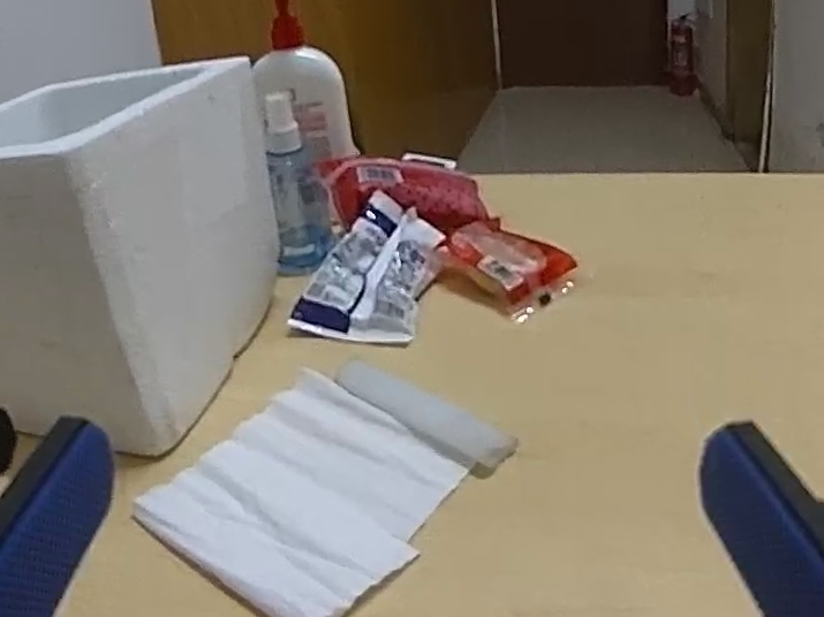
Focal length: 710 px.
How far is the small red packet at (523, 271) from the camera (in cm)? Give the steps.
True size: about 7.4 cm
Edges: (465, 226), (555, 296)
Size in the image = sqrt((555 - 465)^2 + (296 - 226)^2) = 114 px
Distance = focal length * true size / size in the image = 710 * 7.4 / 114 = 46.1 cm
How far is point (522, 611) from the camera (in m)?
0.22
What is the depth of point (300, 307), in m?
0.43
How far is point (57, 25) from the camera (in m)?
1.50
